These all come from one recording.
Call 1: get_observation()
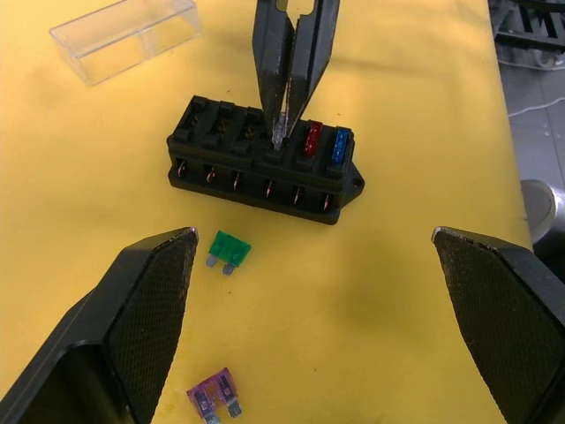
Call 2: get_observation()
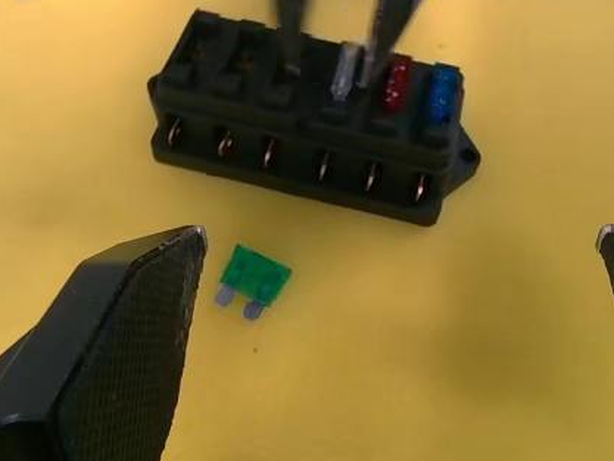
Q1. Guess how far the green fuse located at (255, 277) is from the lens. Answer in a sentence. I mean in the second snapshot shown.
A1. It's about 17.0 centimetres away.

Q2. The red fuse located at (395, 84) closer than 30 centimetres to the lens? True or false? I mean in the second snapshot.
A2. True

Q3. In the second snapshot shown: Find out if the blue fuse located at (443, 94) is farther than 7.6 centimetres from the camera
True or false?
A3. True

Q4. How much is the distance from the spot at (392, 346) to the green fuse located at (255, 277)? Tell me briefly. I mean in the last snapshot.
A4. Straight line: 4.4 centimetres.

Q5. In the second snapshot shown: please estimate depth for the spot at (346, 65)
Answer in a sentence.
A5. The depth is 16.4 centimetres.

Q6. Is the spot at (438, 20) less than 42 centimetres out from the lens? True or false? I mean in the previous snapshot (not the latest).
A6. True

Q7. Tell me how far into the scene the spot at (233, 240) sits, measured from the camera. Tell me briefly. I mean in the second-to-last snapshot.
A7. Maybe 17.3 centimetres.

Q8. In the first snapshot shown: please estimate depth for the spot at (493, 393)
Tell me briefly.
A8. Estimated at 7.4 centimetres.

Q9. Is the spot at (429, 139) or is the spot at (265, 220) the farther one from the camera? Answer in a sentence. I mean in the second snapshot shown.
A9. The spot at (265, 220), it's more distant.

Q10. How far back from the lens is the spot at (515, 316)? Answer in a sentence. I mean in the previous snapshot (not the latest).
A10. It's 6.7 centimetres away.

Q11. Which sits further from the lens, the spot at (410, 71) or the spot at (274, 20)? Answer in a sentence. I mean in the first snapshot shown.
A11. That would be the spot at (410, 71).

